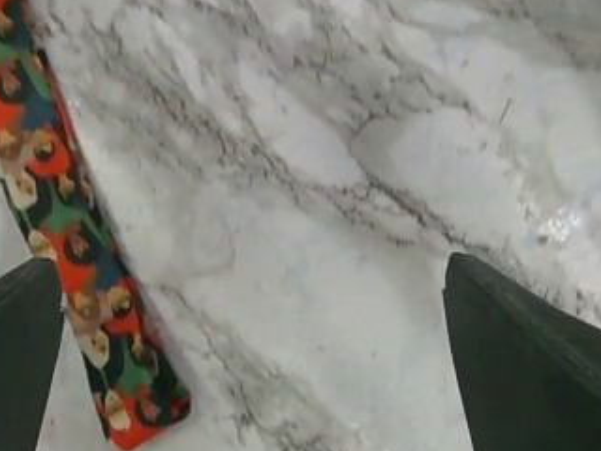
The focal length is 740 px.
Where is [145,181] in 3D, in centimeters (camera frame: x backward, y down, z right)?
(-34.6, -2.1, -7.3)

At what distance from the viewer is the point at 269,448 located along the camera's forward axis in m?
0.343

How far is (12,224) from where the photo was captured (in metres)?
0.361

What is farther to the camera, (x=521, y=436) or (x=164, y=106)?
(x=164, y=106)

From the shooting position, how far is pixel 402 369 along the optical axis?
329mm

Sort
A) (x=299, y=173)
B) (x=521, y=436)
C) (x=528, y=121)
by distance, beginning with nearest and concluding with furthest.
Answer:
1. (x=521, y=436)
2. (x=528, y=121)
3. (x=299, y=173)

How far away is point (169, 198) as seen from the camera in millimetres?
344

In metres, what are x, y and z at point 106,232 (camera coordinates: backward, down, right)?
(-0.347, 0.003, -0.092)

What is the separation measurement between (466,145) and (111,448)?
21.9 cm

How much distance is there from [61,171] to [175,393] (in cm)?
11.5

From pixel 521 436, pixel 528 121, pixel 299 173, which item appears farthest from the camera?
pixel 299 173

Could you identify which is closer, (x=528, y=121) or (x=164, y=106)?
(x=528, y=121)

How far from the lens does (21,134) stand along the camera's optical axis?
0.341 meters

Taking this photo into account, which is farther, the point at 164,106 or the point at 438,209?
the point at 164,106

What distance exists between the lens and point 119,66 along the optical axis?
0.344 m

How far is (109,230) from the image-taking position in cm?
35.0

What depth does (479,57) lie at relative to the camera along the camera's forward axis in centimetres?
31.2

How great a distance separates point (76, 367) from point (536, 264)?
0.720 ft

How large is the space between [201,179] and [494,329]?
0.782 feet

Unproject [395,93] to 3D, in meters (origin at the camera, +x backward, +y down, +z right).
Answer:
(-0.320, -0.058, 0.041)

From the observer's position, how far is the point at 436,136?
0.318 meters

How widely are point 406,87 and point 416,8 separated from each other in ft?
0.113

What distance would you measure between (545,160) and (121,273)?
19.5cm
